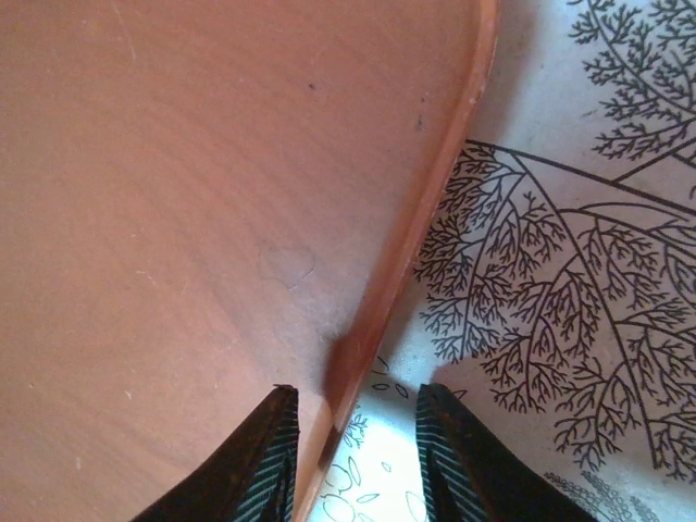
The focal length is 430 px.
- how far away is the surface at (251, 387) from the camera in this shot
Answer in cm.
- 11.7 cm.
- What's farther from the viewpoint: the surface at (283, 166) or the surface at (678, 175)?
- The surface at (283, 166).
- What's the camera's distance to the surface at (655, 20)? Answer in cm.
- 6.7 cm.
